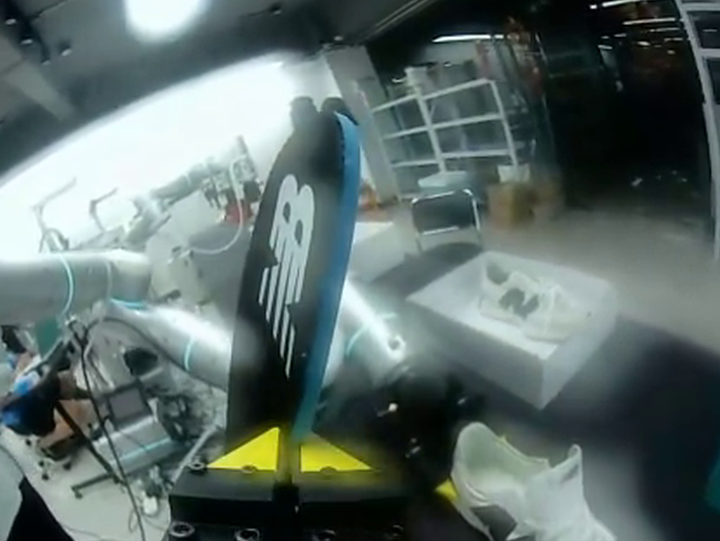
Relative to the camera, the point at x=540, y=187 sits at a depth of 3.2 m.
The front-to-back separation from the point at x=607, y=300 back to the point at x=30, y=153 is 2.5 m.
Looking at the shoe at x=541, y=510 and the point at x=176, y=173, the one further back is the point at x=176, y=173.
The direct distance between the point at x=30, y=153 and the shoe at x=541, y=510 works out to 5.5 m.
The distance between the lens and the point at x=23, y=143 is 3.0 m.
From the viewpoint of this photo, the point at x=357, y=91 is 4.9 m away.
